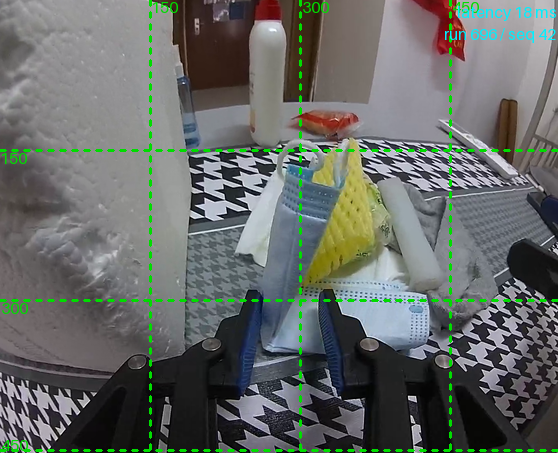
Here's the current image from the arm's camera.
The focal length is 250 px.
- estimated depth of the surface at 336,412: 10 centimeters.
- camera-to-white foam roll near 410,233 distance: 16 centimeters.
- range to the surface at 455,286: 13 centimeters.
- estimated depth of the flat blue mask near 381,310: 12 centimeters.
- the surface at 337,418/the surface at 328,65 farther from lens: The surface at 328,65.
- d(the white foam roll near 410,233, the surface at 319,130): 20 centimeters.
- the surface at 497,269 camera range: 16 centimeters.
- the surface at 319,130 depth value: 30 centimeters.
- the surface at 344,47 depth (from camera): 126 centimeters.
